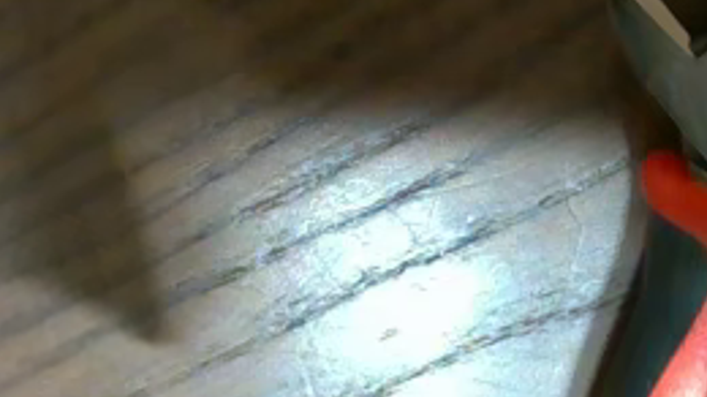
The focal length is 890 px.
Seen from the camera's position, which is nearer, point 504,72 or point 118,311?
point 504,72

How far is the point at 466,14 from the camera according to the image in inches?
3.66

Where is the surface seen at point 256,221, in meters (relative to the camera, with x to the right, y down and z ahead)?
(-0.011, 0.003, 0.108)

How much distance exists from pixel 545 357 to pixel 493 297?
0.011m

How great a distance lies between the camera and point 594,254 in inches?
4.04

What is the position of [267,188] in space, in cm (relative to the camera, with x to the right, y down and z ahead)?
(-0.9, -0.1, 10.5)

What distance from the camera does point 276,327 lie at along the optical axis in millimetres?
114

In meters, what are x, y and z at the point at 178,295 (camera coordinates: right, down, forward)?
(-0.021, 0.012, 0.114)

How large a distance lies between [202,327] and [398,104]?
3.9cm

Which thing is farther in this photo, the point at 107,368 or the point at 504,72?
the point at 107,368

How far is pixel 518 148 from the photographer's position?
0.323ft

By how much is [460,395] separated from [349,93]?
0.042m

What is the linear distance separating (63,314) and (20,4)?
3.9cm

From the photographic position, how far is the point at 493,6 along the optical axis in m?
0.092

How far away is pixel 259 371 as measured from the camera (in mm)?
117

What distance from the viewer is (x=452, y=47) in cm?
9.5

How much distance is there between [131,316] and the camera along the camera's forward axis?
11.6 cm

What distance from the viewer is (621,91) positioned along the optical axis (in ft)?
0.307

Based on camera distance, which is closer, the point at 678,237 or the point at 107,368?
the point at 678,237
